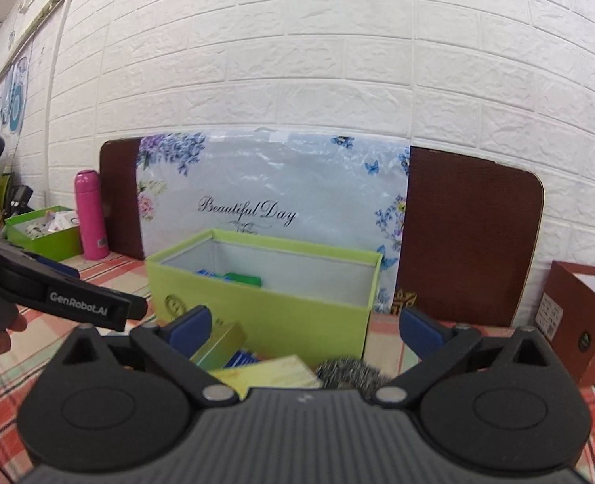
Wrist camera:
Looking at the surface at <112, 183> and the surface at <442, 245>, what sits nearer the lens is the surface at <442, 245>.
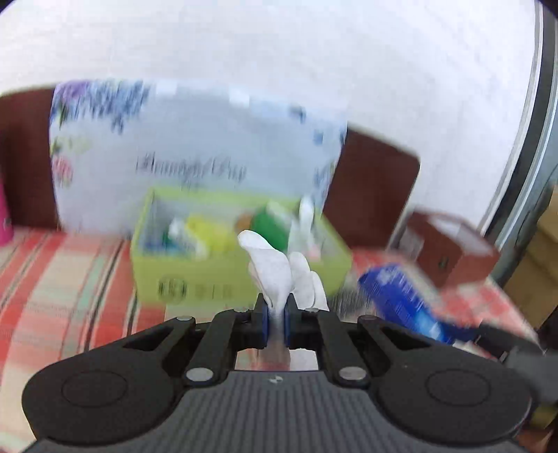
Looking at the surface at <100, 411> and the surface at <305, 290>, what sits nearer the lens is the surface at <100, 411>.
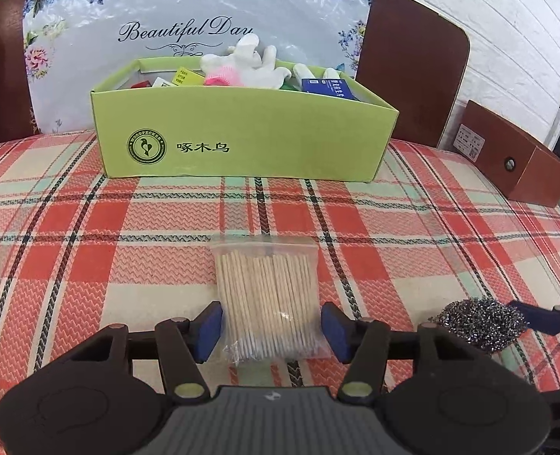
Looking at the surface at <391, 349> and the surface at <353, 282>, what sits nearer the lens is the surface at <391, 349>.
